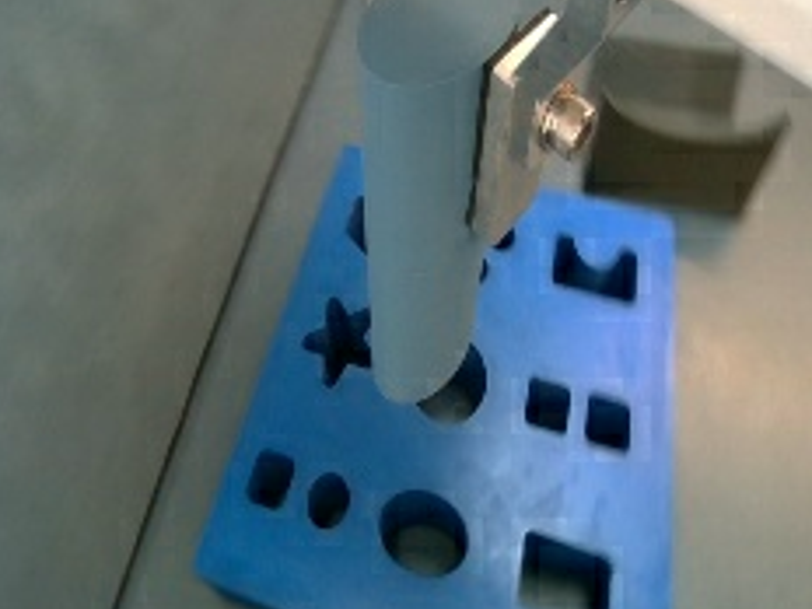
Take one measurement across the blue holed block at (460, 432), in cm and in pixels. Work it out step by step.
Physical size ≈ 22.5 cm
Edge pixels: (259, 386), (669, 480)
Apparent size = √((669 - 259)² + (480 - 386)²) = 421 px
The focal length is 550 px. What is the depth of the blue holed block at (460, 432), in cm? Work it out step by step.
Distance = focal length × physical size / apparent size = 550 × 22.5 / 421 = 29.4 cm
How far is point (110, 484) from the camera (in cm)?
31.9
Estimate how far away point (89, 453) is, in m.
0.313
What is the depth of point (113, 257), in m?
0.343
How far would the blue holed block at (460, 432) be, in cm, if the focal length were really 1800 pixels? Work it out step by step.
Distance = focal length × physical size / apparent size = 1800 × 22.5 / 421 = 96.2 cm
